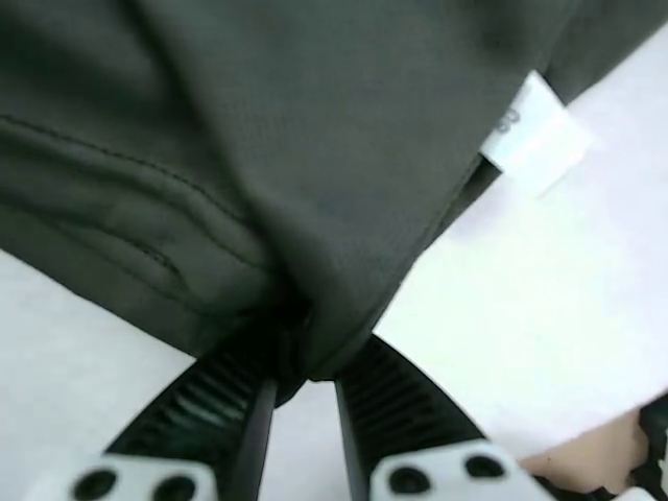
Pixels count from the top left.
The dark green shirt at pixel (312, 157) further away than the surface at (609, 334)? No.
